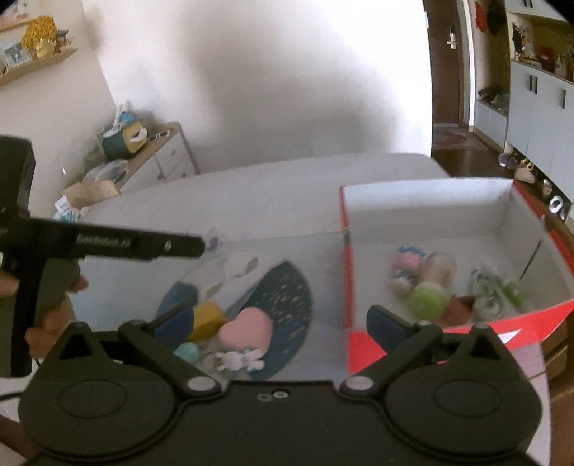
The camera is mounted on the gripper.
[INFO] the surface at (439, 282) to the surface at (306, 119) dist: 108.8cm
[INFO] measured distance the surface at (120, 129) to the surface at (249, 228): 89.5cm
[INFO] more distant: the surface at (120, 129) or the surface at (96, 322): The surface at (120, 129)
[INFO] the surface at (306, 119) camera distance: 114.5cm
